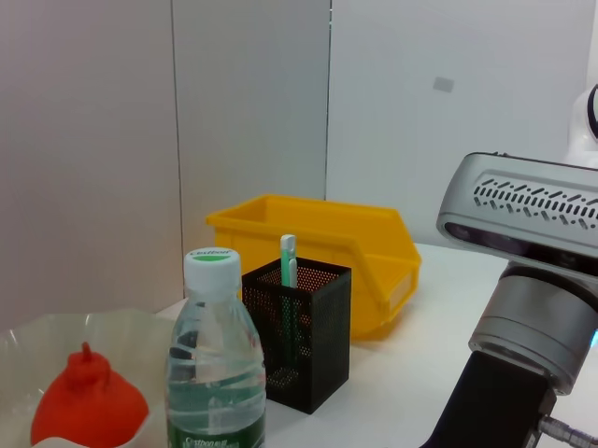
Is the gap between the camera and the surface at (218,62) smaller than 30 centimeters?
no
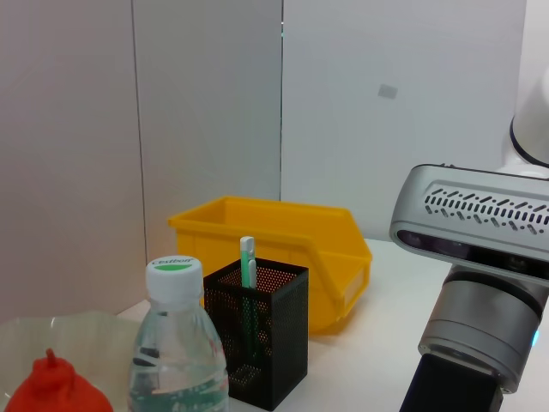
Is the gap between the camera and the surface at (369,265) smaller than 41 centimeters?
no
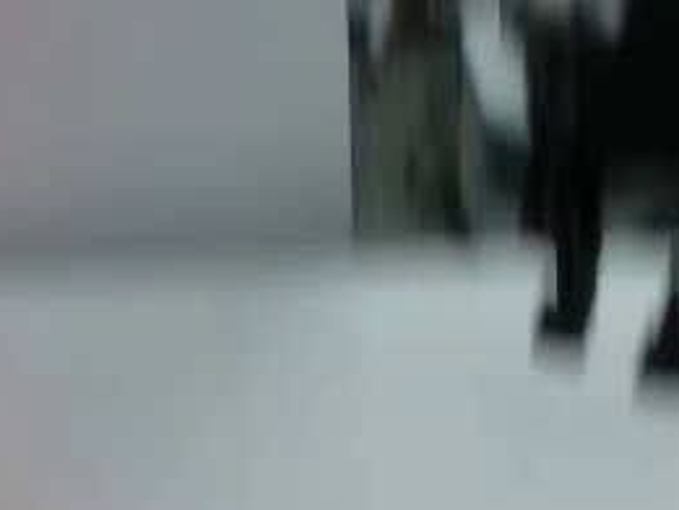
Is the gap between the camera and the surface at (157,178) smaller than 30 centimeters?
no
